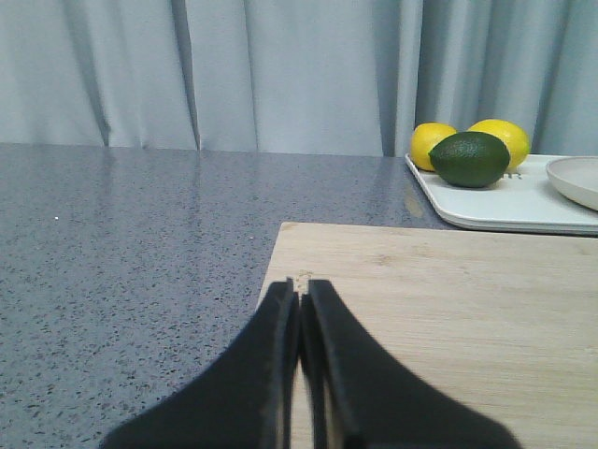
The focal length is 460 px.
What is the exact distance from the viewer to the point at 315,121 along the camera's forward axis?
69.1 cm

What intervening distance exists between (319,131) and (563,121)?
1.229ft

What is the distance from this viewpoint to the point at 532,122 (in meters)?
0.68

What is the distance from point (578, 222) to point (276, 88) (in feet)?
1.40

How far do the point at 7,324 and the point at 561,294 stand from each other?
342 millimetres

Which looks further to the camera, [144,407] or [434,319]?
[434,319]

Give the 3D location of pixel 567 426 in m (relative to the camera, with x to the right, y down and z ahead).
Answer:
(0.112, 0.093, 0.192)

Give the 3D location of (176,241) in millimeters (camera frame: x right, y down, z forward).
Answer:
(-106, 33, 393)

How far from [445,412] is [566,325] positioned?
0.24 m

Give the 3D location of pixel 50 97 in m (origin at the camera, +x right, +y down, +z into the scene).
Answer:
(-0.371, -0.158, 0.688)

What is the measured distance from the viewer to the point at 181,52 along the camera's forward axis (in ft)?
2.18

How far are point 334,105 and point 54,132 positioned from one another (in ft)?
1.41

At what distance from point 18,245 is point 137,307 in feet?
0.51

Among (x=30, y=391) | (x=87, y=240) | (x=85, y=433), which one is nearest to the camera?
(x=85, y=433)

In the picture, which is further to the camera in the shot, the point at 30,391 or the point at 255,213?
the point at 255,213

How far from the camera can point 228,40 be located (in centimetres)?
64.7

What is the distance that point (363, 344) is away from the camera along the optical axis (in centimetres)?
8.6

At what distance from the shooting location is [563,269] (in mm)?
326

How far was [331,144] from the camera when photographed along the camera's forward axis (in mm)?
702

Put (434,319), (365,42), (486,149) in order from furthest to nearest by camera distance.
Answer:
(365,42) > (486,149) > (434,319)

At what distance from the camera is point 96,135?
2.317 ft

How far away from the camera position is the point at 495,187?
1.806 feet
